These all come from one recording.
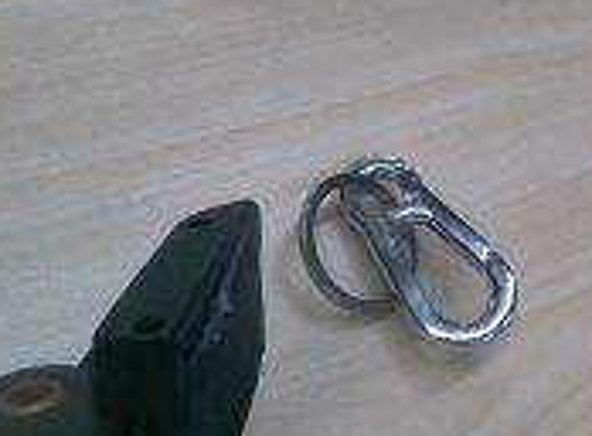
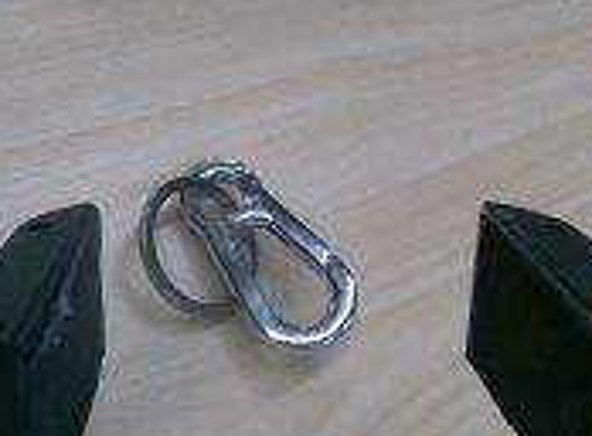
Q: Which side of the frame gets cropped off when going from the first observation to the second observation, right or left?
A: left
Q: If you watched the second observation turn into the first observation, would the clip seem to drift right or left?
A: right
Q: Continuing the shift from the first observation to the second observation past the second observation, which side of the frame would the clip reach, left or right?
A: left
